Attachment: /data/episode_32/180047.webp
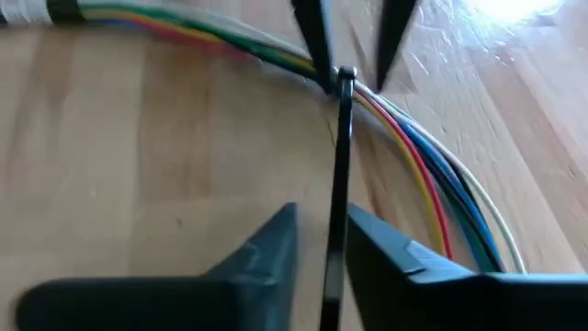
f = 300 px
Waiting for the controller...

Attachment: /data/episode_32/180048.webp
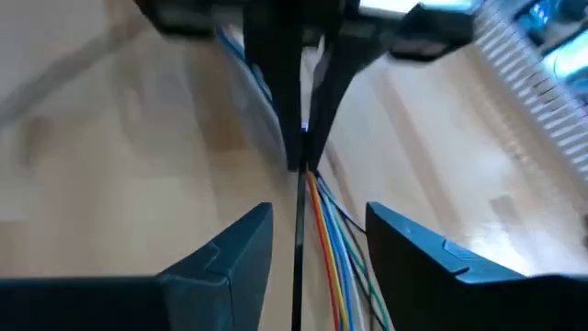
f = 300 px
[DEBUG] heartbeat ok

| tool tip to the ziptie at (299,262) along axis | 5.1 centimeters |
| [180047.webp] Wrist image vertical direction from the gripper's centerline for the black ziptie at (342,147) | Up |
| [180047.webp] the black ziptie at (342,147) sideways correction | 0.8 centimeters to the right |
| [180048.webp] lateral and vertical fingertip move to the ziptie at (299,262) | 0.8 centimeters to the left, then 6.0 centimeters down |
